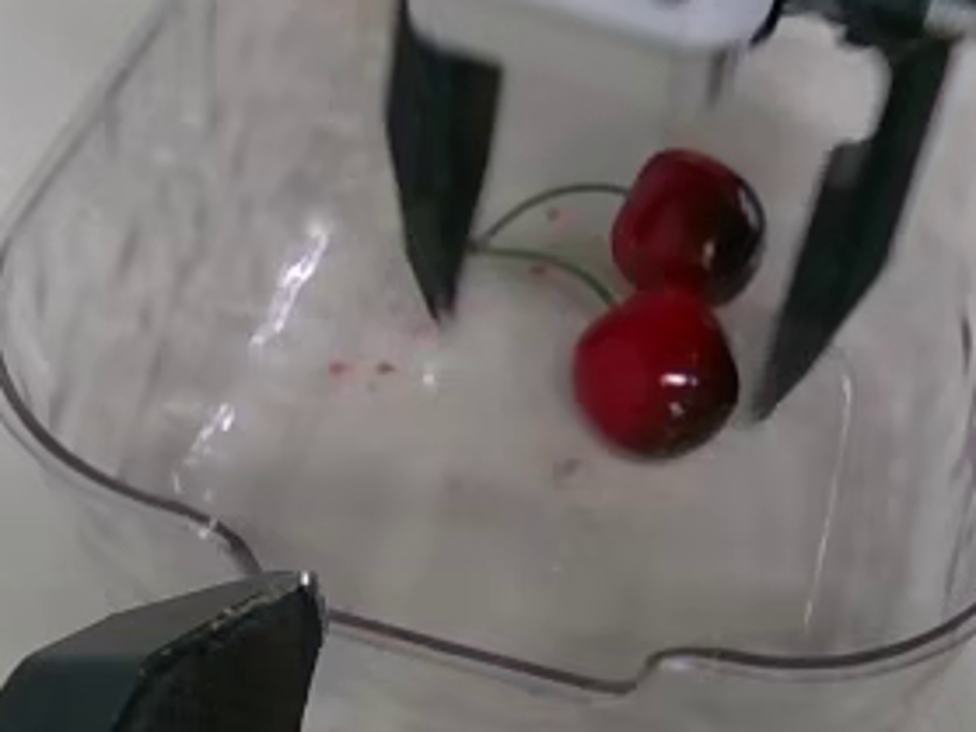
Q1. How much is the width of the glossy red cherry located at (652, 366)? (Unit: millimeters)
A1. 29

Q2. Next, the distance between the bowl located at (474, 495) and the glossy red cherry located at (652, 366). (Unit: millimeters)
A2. 42

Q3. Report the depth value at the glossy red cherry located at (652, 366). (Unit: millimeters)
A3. 250

